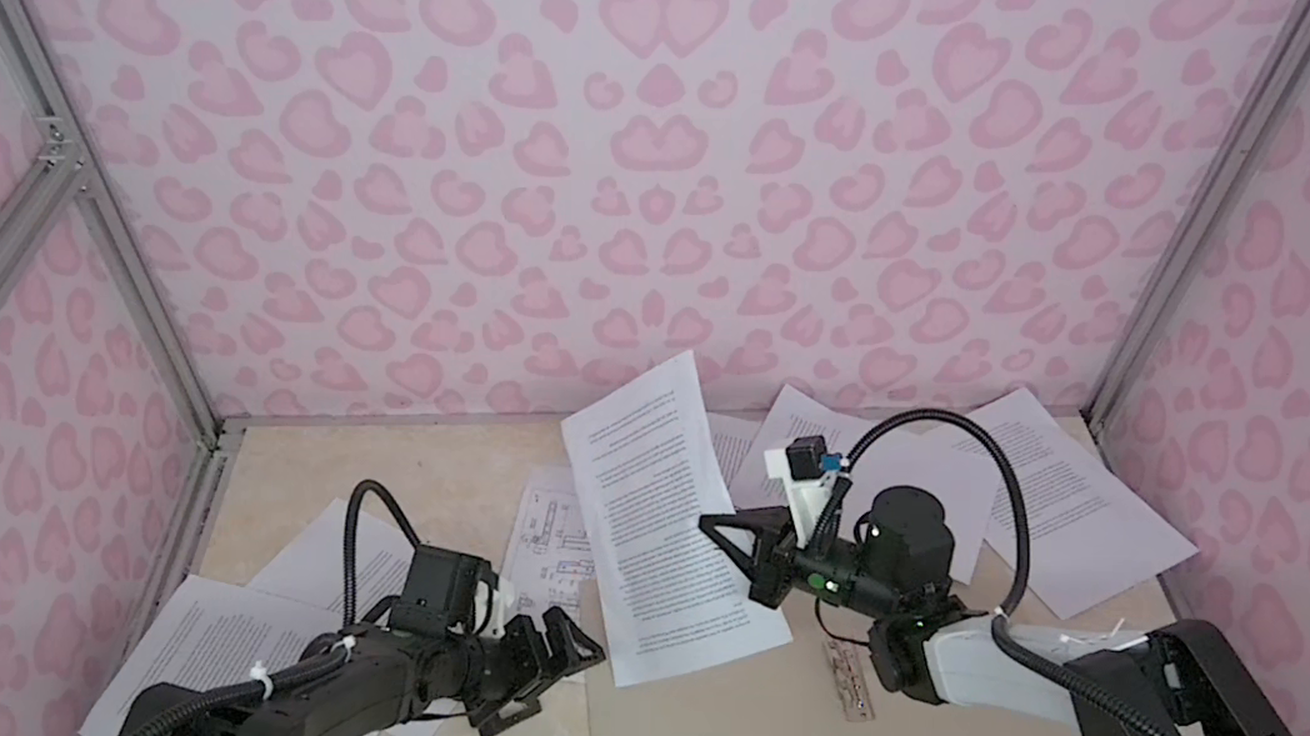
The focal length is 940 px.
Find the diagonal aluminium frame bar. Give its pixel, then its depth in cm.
(15, 218), 86.0 cm
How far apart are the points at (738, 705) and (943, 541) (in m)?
0.321
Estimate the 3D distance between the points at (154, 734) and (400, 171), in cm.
72.3
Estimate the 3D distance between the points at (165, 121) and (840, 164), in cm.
70.3
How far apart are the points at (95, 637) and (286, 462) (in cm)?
30.1
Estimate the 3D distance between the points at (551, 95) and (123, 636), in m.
0.773
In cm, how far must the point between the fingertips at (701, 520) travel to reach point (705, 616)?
9.5
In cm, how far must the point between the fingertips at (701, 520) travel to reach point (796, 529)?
10.7
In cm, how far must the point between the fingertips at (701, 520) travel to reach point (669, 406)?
11.5
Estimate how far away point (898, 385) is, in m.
1.240
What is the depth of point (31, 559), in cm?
92.6
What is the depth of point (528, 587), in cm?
106.7
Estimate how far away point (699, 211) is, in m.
1.044
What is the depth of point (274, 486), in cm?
117.9
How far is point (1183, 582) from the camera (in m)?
1.113
